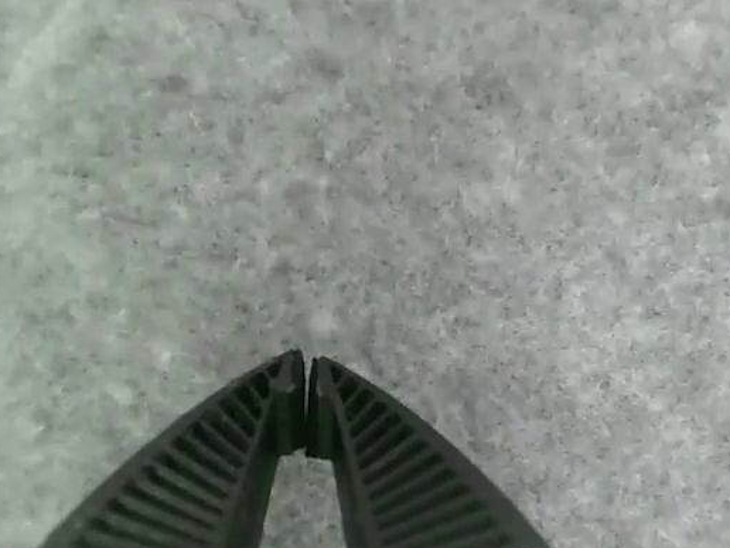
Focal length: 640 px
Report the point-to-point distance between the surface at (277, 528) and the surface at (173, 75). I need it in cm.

9.5cm

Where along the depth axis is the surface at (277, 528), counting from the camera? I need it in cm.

12.6cm

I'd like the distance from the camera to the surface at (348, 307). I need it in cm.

13.3cm

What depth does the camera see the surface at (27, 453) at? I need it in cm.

12.2cm

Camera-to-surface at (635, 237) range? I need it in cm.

14.4cm

